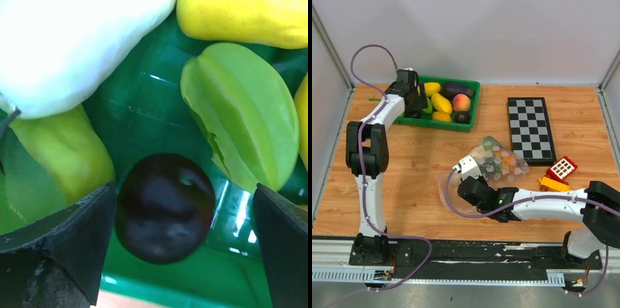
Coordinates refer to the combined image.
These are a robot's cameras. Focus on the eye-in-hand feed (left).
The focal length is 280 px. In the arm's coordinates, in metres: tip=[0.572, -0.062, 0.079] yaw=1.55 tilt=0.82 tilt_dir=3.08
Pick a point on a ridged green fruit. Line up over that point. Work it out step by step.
Ridged green fruit: pixel (242, 112)
Spot straight below the gripper: (185, 189)
Error right in the picture ~ 0.028 m
Error up in the picture ~ 0.041 m
Picture right, in the arm's axes = (cos(yaw), sin(yaw)) = (cos(1.55), sin(1.55)) = (0.021, 1.000)
Picture up, in the arm's axes = (-sin(yaw), cos(yaw)) = (-1.000, 0.021)
Move = error right * picture right + error up * picture up = 0.028 * (0.021, 1.000) + 0.041 * (-1.000, 0.021) = (-0.040, 0.029) m
Goal = tip + move = (0.572, -0.062) + (-0.040, 0.029) = (0.532, -0.033) m
Length of the move = sqrt((-0.040)**2 + 0.029**2) = 0.049 m
Lined up to begin with (within 0.02 m)? 0.049 >= 0.02, so no
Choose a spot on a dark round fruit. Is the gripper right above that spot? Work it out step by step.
Dark round fruit: pixel (164, 205)
Spot straight below the gripper: (185, 189)
Error right in the picture ~ -0.011 m
Error up in the picture ~ -0.006 m
Picture right, in the arm's axes = (cos(yaw), sin(yaw)) = (cos(1.55), sin(1.55)) = (0.021, 1.000)
Picture up, in the arm's axes = (-sin(yaw), cos(yaw)) = (-1.000, 0.021)
Move = error right * picture right + error up * picture up = -0.011 * (0.021, 1.000) + (-0.006) * (-1.000, 0.021) = (0.006, -0.011) m
Goal = tip + move = (0.572, -0.062) + (0.006, -0.011) = (0.578, -0.073) m
Length of the move = sqrt(0.006**2 + (-0.011)**2) = 0.013 m
Lined up (within 0.02 m)? 0.013 < 0.02, so yes
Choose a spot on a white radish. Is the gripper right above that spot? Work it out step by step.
White radish: pixel (64, 45)
Spot straight below the gripper: (185, 189)
Error right in the picture ~ -0.053 m
Error up in the picture ~ 0.065 m
Picture right, in the arm's axes = (cos(yaw), sin(yaw)) = (cos(1.55), sin(1.55)) = (0.021, 1.000)
Picture up, in the arm's axes = (-sin(yaw), cos(yaw)) = (-1.000, 0.021)
Move = error right * picture right + error up * picture up = -0.053 * (0.021, 1.000) + 0.065 * (-1.000, 0.021) = (-0.066, -0.052) m
Goal = tip + move = (0.572, -0.062) + (-0.066, -0.052) = (0.506, -0.114) m
Length of the move = sqrt((-0.066)**2 + (-0.052)**2) = 0.084 m
Lined up (within 0.02 m)? 0.084 >= 0.02, so no
